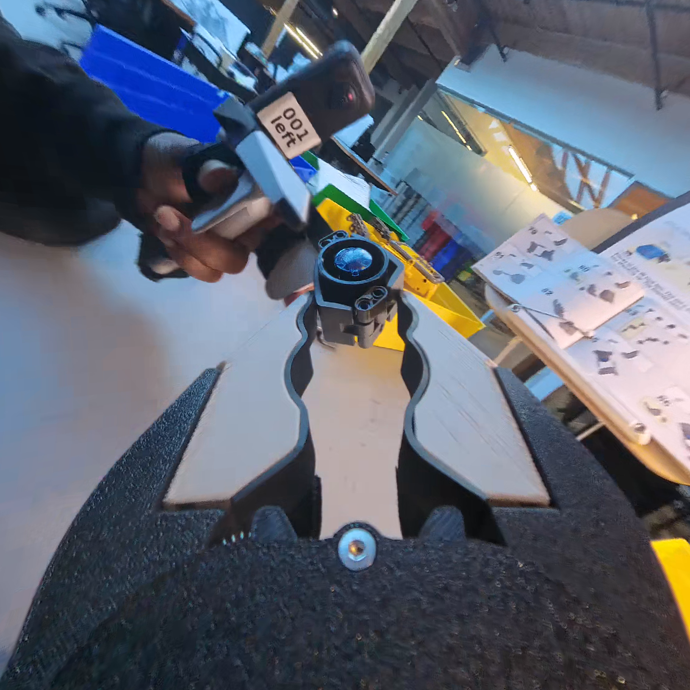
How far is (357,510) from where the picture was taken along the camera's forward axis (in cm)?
26.0

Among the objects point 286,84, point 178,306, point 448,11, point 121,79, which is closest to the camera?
point 286,84

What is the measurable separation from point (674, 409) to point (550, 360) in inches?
5.06

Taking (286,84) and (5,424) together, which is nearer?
(5,424)

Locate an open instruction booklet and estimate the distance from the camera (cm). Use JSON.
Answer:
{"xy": [614, 318], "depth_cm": 41.3}

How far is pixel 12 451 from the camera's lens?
6.33 inches

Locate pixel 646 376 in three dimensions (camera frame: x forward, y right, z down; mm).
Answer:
(377, 349, 36)

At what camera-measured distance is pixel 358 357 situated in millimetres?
438

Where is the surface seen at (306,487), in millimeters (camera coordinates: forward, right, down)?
(80, -8, 32)

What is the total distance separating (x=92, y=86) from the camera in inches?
9.12

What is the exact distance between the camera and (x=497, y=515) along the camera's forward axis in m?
0.061

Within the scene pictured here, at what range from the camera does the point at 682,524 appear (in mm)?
2520

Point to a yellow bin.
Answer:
[452,309]

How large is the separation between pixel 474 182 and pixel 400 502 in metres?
5.410

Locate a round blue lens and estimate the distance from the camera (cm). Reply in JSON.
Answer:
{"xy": [353, 269], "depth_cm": 14.1}

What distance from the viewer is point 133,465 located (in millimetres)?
71

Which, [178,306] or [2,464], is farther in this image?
[178,306]

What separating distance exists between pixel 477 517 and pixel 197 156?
0.685 feet

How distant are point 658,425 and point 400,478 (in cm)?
29.8

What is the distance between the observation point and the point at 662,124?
3169 millimetres
